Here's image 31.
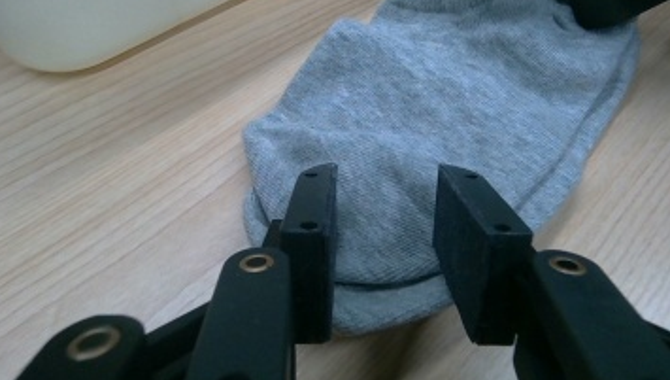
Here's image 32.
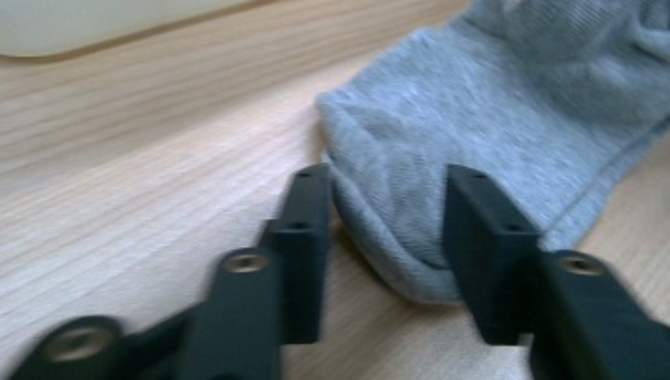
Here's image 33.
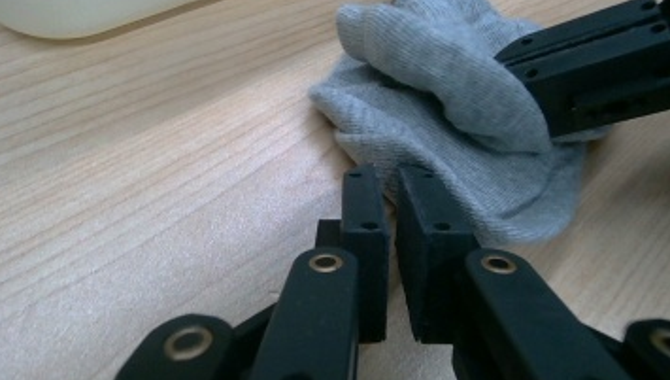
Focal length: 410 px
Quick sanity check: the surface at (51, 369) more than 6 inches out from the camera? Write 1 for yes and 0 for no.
0
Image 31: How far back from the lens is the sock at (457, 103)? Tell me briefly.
Estimated at 4.9 inches.
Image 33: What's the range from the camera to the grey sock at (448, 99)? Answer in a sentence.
It's 3.9 inches away.
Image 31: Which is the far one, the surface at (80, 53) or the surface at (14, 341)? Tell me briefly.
The surface at (80, 53), I'd say.
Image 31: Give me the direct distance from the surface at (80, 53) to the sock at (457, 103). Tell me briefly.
About 5.1 inches apart.
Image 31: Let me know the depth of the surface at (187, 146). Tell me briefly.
About 5.3 inches from the camera.
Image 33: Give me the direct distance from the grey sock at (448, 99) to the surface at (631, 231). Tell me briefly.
Approximately 3.1 inches.
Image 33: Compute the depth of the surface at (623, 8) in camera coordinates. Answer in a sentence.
It's about 3.8 inches away.
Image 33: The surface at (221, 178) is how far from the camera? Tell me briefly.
Close to 4.6 inches.
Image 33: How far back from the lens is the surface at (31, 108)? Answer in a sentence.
It's about 4.7 inches away.
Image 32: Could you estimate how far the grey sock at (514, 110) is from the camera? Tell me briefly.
Looks like 5.3 inches.
